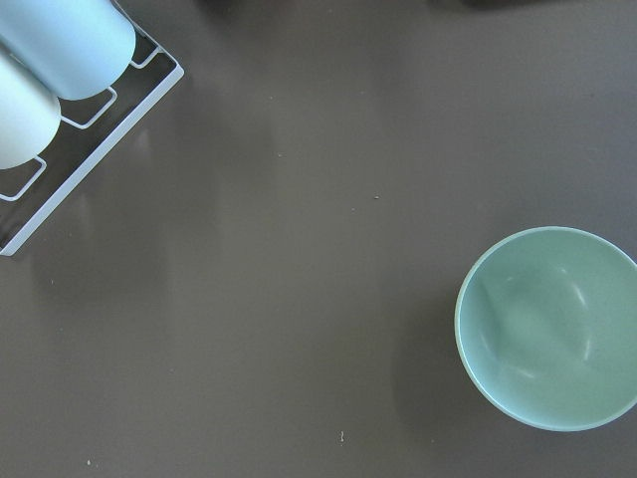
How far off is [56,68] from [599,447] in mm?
474

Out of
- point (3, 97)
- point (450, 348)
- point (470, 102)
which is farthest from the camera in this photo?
point (470, 102)

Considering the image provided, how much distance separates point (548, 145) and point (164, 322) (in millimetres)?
351

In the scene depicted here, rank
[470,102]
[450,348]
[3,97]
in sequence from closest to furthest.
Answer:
[3,97]
[450,348]
[470,102]

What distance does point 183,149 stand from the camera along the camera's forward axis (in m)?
0.407

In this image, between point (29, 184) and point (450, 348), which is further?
point (29, 184)

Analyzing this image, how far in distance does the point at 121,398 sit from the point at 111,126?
23.5 cm

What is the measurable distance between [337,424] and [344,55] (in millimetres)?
311

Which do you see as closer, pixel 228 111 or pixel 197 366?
pixel 197 366

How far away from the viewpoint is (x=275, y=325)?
0.380 metres

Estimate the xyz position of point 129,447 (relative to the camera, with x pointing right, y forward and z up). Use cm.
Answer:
(-15.5, 37.8, -16.8)

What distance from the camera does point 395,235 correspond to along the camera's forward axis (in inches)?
15.04

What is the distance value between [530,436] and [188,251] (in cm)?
31.1

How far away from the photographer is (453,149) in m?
0.387

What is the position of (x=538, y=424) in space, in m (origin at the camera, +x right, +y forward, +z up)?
(0.146, 0.307, -0.122)

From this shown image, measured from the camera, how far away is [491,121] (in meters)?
0.387

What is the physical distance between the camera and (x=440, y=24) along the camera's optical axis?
0.402 m

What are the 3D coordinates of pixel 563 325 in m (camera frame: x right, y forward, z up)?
(0.189, 0.357, -0.064)

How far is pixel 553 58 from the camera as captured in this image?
39.0cm

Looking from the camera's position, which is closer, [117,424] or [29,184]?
[117,424]

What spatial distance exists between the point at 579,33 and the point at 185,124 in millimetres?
347

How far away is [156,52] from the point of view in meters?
0.411

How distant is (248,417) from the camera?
373 mm
